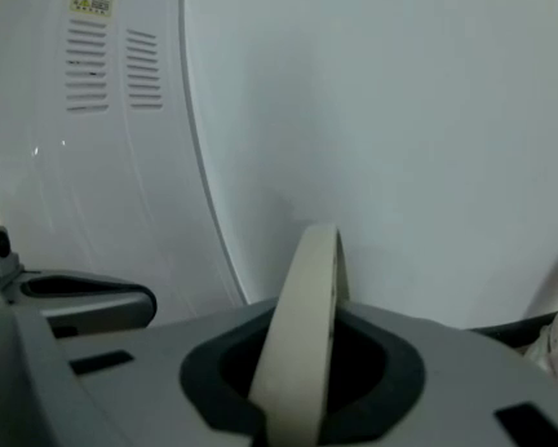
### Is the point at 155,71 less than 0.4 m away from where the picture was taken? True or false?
true

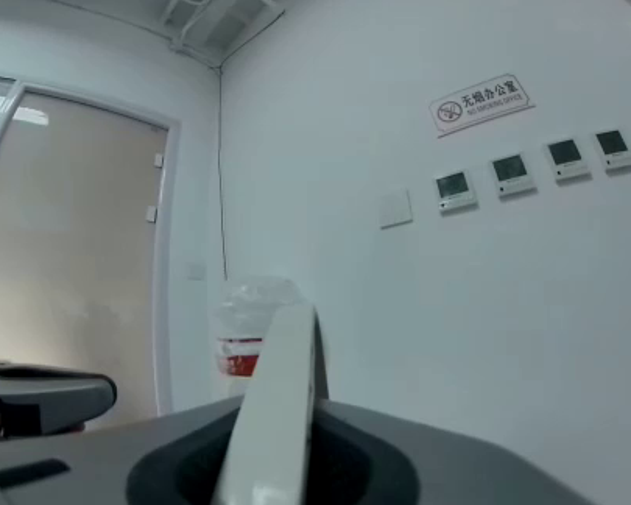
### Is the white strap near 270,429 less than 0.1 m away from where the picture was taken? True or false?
true

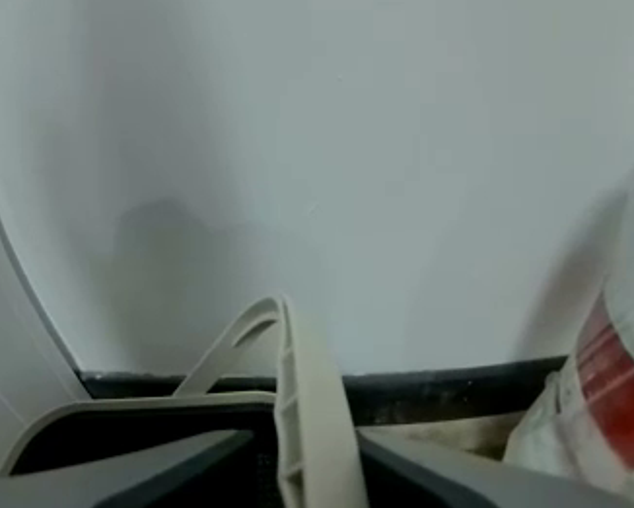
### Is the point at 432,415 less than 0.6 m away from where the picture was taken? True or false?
true

